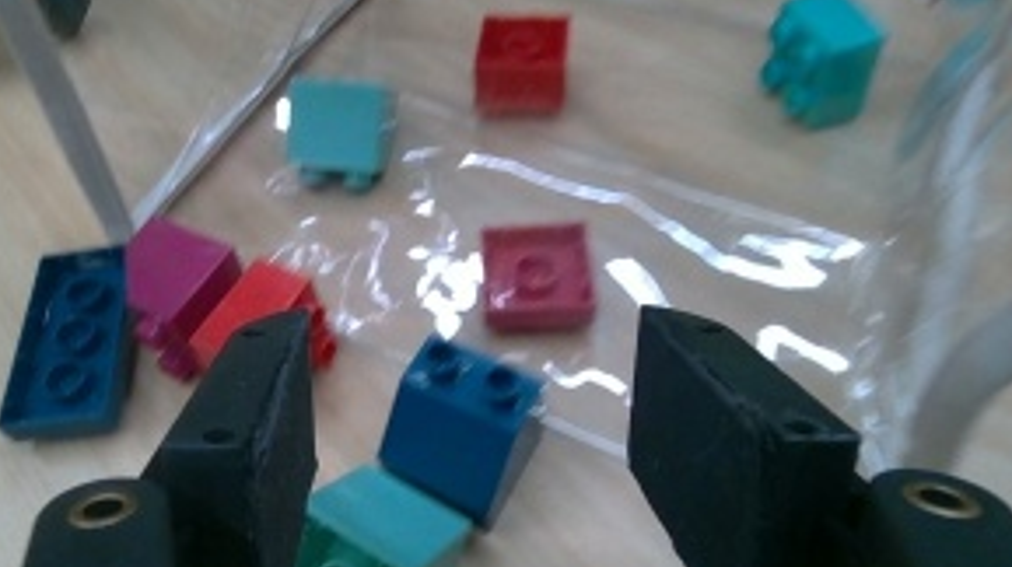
- Suppose the turquoise brick at pixel column 824, row 54 stays put and the dark pink brick at pixel column 537, row 271 is blown away from it. Would the dark pink brick at pixel column 537, row 271 drift to the right in the photo?
- No
- If you average the pixel positions of the turquoise brick at pixel column 824, row 54 and the dark pink brick at pixel column 537, row 271, is the result to the left or right of the turquoise brick at pixel column 824, row 54?
- Left
- To centre the flat dark blue six-stud plate at pixel column 71, row 341 in the next shot, should the wrist yaw left or right?
- Left
- In a coordinate system for this image where y increases upward, would the pale teal brick at pixel column 341, row 124 get a lower y value than the dark pink brick at pixel column 537, row 271?
- No
